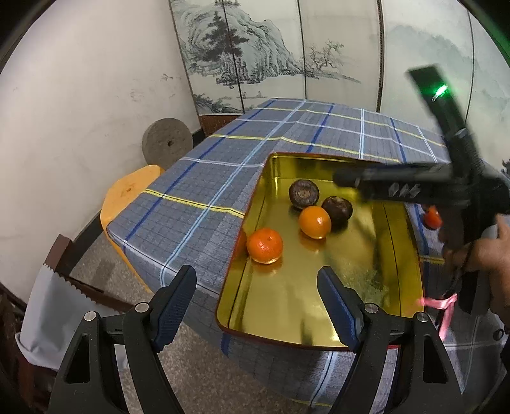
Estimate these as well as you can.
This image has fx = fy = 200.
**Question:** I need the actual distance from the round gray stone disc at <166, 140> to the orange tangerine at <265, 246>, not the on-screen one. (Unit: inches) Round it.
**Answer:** 59

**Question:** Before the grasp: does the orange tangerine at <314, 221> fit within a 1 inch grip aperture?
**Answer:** No

